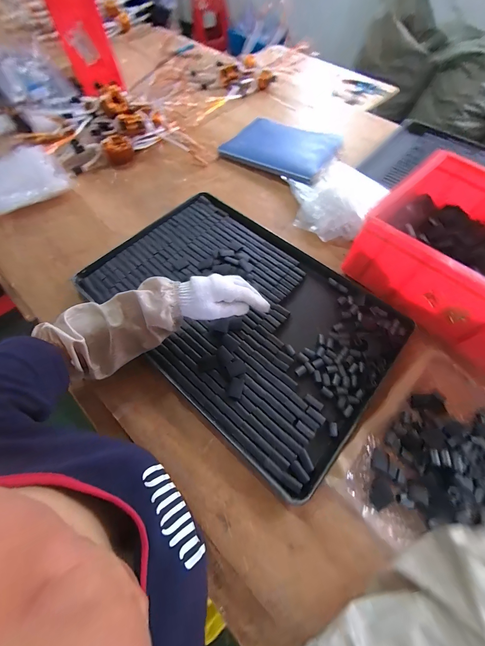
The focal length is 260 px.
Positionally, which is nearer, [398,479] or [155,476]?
[155,476]

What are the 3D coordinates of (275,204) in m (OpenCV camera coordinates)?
(0.086, -0.317, 0.686)

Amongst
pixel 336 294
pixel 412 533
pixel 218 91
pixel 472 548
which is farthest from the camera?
pixel 218 91

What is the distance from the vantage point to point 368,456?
0.397m

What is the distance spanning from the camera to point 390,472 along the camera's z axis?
0.399 meters

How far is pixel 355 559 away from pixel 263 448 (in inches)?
7.02

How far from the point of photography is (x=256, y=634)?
32.6 cm

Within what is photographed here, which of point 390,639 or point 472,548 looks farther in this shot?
point 472,548

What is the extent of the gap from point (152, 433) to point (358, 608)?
33.4 cm

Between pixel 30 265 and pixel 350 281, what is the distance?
28.36 inches

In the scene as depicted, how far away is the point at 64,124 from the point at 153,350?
30.57 inches

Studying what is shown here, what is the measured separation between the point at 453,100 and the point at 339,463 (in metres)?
2.245

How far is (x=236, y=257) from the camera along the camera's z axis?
566 millimetres

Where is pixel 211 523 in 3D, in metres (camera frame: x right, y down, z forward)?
(-0.045, 0.288, 0.371)

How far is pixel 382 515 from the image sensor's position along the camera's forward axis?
0.378m

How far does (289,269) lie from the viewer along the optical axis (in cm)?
56.7

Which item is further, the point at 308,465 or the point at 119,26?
the point at 119,26

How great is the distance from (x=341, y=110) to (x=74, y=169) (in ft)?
3.519

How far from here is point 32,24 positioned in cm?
117.1

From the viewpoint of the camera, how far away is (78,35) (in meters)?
0.774

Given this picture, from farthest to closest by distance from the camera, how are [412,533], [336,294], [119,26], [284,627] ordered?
[119,26] → [336,294] → [412,533] → [284,627]

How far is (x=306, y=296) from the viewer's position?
1.762 feet

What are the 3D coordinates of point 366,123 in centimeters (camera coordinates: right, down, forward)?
(43.7, -70.7, 91.6)
